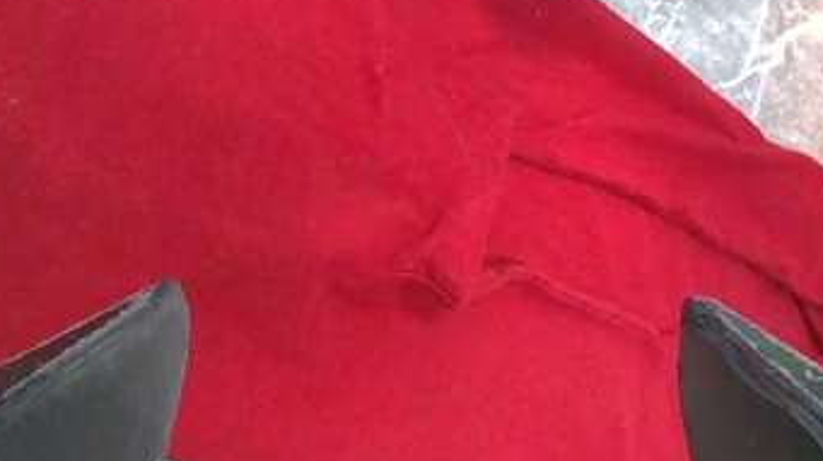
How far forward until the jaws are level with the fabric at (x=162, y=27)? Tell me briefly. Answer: Looks like 16.8 cm.
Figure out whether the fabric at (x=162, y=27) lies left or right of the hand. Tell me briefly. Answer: The fabric at (x=162, y=27)? left.
